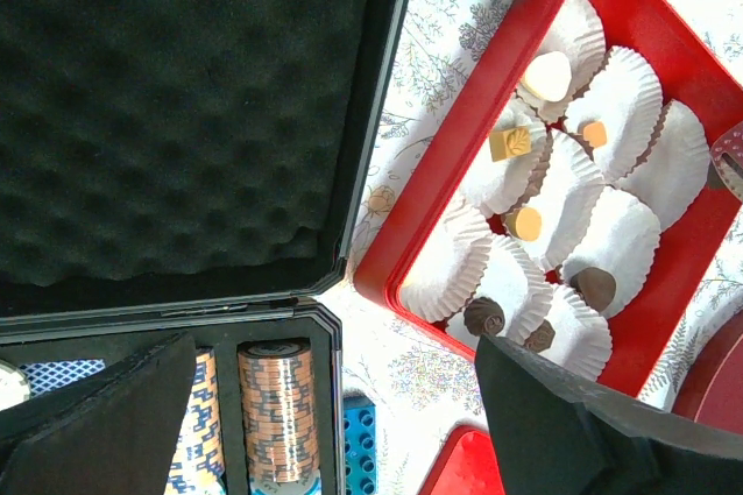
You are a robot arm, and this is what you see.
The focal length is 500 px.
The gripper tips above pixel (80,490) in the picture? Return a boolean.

True.

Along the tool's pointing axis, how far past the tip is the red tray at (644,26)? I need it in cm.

Estimated 25.6 centimetres.

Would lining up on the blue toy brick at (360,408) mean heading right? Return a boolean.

True

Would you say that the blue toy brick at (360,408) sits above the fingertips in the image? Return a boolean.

False.

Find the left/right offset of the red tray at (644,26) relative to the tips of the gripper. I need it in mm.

198 millimetres to the right, approximately.

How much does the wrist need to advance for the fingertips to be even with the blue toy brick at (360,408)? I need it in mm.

Looks like 66 millimetres.

